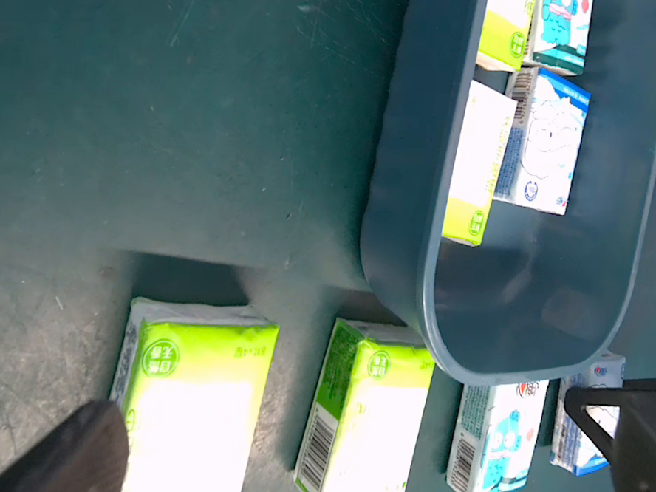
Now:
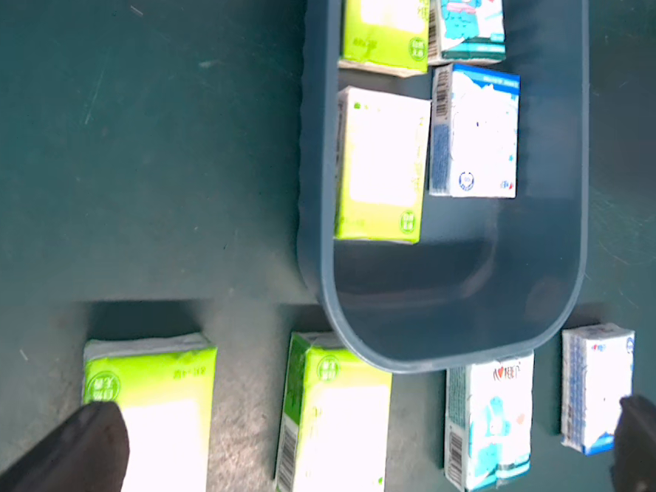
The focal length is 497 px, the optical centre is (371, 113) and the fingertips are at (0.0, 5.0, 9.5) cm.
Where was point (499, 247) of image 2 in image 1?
[536, 262]
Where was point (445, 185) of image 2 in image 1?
[509, 191]
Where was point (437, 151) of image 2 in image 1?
[507, 154]
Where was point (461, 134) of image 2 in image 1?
[535, 141]
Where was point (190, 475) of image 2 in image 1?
[232, 464]
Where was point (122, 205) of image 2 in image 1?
[192, 148]
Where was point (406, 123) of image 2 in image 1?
[495, 120]
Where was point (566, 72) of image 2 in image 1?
[628, 99]
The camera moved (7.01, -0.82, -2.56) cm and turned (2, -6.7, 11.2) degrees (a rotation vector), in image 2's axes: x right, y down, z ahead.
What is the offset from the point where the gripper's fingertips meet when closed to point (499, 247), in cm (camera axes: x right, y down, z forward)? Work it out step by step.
Match in image 1: (536, 262)
Lens distortion: small
Without the rotation = (536, 262) rotated by (-2, 6.7, -11.2) degrees = (635, 246)
Shift in x = 635 - 499 = 136 px
Pixels from centre = 635 - 371 = 264 px
Depth = (focal length * move right - pixels from centre * move ahead) / shift = (497 * 7.01 - 264 * (-2.56)) / 136 = (3483.97 - (-675.84)) / 136 = 4159.81 / 136 = 30.6 cm
Right of the camera ~ 7.9 cm
Down from the camera ~ 7.7 cm
Offset = (right, down, depth) - fingertips = (7.9, 7.7, 30.6) - (0.0, 5.0, 9.5) = (7.9, 2.7, 21.1) cm
Between the fingers? no
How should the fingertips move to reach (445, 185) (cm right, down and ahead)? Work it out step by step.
Match in image 1: (509, 191)
Lens distortion: small
Without the rotation = (509, 191) rotated by (-2, 6.7, -11.2) degrees = (590, 177)
Shift in x = 590 - 445 = 145 px
Pixels from centre = 590 - 371 = 219 px
Depth = (focal length * move right - pixels from centre * move ahead) / shift = (497 * 7.01 - 219 * (-2.56)) / 145 = (3483.97 - (-560.64)) / 145 = 4044.61 / 145 = 27.9 cm
Right of the camera ~ 4.2 cm
Down from the camera ~ 3.7 cm
Offset = (right, down, depth) - fingertips = (4.2, 3.7, 27.9) - (0.0, 5.0, 9.5) = (4.2, -1.3, 18.4) cm
Between the fingers? no
